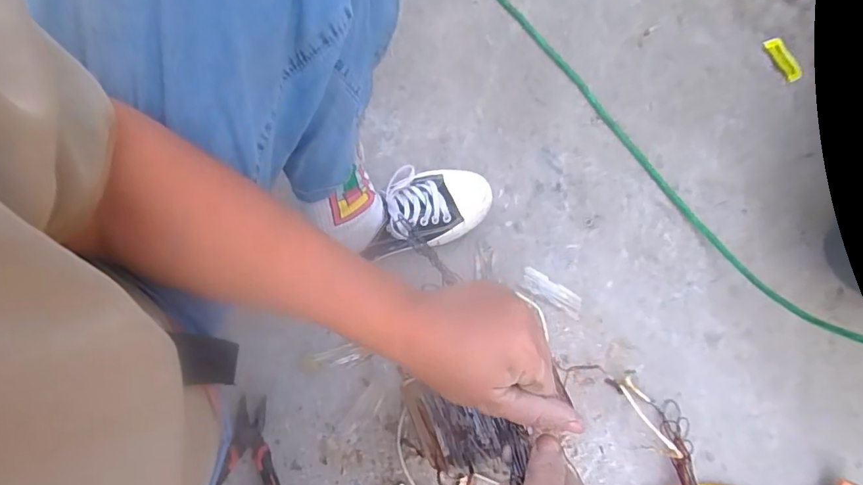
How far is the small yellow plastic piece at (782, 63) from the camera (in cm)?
69.1
